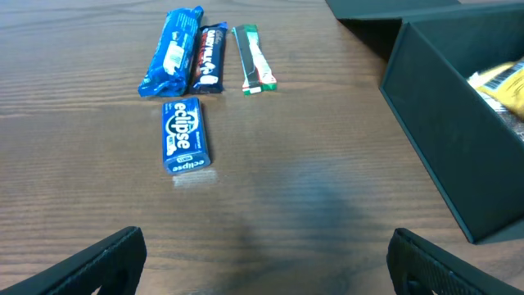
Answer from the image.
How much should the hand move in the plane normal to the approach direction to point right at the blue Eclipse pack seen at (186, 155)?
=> Move 6.8 cm to the left and 3.6 cm down.
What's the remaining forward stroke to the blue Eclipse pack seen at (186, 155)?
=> 13.6 cm or so.
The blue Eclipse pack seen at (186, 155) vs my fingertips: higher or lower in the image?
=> The blue Eclipse pack seen at (186, 155) is higher in the image.
